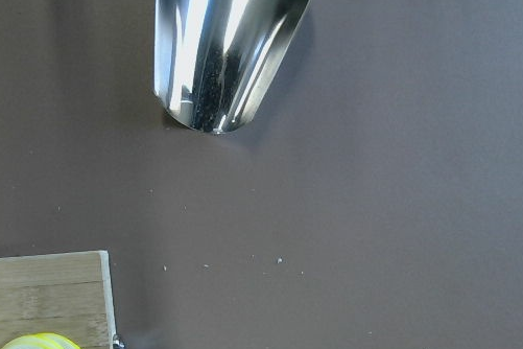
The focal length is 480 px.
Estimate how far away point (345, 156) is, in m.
0.331
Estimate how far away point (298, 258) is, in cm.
33.5
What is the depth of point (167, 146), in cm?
33.7
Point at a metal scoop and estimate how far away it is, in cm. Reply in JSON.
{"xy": [223, 39], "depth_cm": 31.0}
